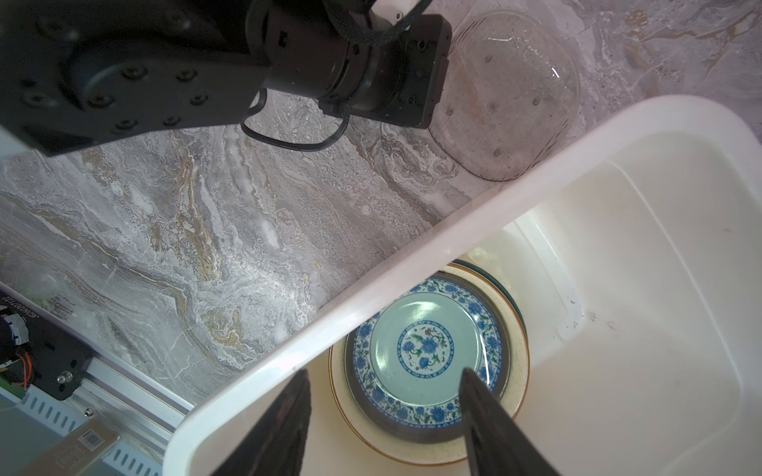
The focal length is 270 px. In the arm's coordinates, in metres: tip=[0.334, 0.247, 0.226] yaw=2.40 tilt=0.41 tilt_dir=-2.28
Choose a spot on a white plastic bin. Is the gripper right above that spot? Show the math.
White plastic bin: at (636, 240)
Going straight down, the gripper lands at: (384, 269)
Error right in the image: about 0.179 m
Error up in the image: about 0.042 m
Image right, in the arm's axes = (cos(yaw), sin(yaw)) = (cos(2.40), sin(2.40)) = (-0.737, 0.675)
Image up, in the arm's axes = (-sin(yaw), cos(yaw)) = (-0.675, -0.737)
Move = error right * image right + error up * image up = 0.179 * (-0.737, 0.675) + 0.042 * (-0.675, -0.737) = (-0.160, 0.090) m
Goal = tip + move = (0.334, 0.247) + (-0.160, 0.090) = (0.174, 0.337) m
Length of the move = sqrt((-0.160)^2 + 0.090^2) = 0.184 m
Lined up (within 0.02 m)? 0.184 >= 0.02, so no
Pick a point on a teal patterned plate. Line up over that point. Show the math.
Teal patterned plate: at (437, 333)
Going straight down, the gripper lands at: (384, 269)
Error right in the image: about 0.052 m
Error up in the image: about -0.048 m
Image right, in the arm's axes = (cos(yaw), sin(yaw)) = (cos(2.40), sin(2.40)) = (-0.737, 0.675)
Image up, in the arm's axes = (-sin(yaw), cos(yaw)) = (-0.675, -0.737)
Move = error right * image right + error up * image up = 0.052 * (-0.737, 0.675) + (-0.048) * (-0.675, -0.737) = (-0.006, 0.070) m
Goal = tip + move = (0.334, 0.247) + (-0.006, 0.070) = (0.328, 0.317) m
Length of the move = sqrt((-0.006)^2 + 0.070^2) = 0.070 m
Already lined up (within 0.02 m)? 0.070 >= 0.02, so no
